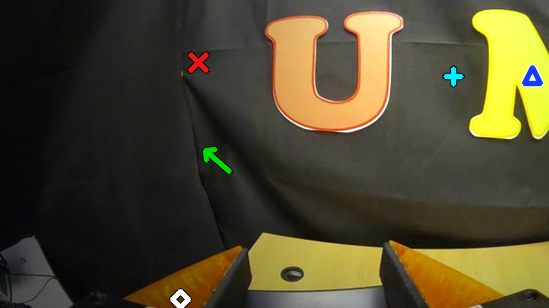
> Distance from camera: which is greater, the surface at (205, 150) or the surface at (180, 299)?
the surface at (205, 150)
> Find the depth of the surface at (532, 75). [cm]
29.6 centimeters
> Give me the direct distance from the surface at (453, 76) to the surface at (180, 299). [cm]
53.7 centimeters
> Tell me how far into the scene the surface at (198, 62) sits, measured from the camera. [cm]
70.6 centimeters
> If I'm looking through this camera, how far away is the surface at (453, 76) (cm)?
40.5 centimeters
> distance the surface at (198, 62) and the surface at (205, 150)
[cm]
29.2 centimeters
